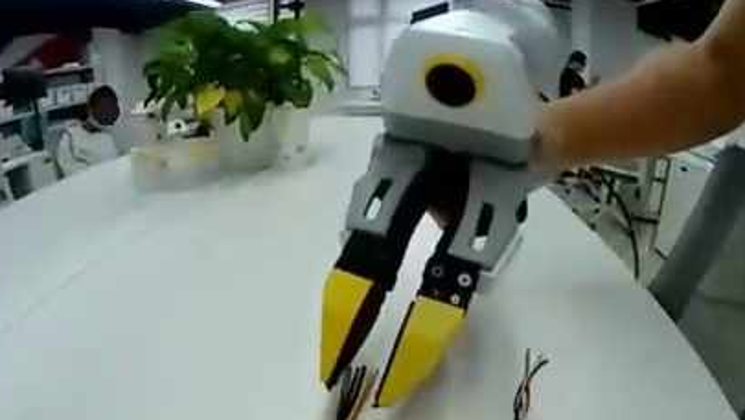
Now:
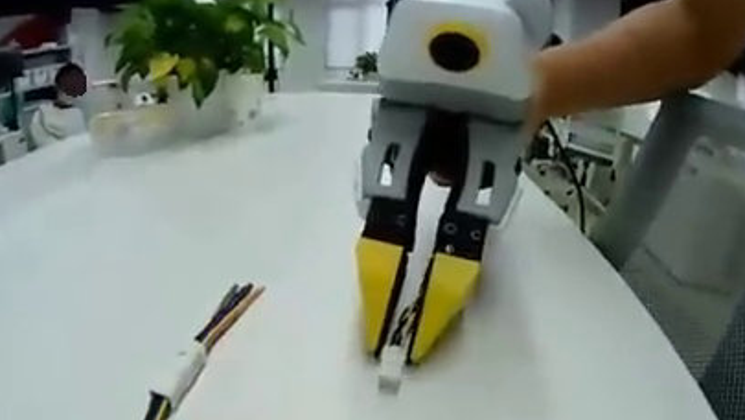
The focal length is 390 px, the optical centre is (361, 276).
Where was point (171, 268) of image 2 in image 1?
[267, 342]
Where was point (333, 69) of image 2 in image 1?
[356, 89]
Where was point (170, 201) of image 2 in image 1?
[238, 254]
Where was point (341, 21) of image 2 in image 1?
[362, 40]
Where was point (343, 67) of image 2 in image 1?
[365, 86]
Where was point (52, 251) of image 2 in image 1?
[117, 311]
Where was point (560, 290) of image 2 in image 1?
[635, 353]
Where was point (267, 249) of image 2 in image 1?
hidden
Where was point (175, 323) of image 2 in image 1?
[294, 412]
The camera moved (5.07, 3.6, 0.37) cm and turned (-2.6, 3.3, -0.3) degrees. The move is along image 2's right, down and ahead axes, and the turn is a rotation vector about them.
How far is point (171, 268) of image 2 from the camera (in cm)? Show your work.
Same point in image 1: (267, 342)
Lens distortion: too large to triangulate
Depth ≈ 23.3 cm
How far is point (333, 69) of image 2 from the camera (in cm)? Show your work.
Same point in image 1: (356, 89)
Lens distortion: too large to triangulate
Depth ≈ 470.2 cm
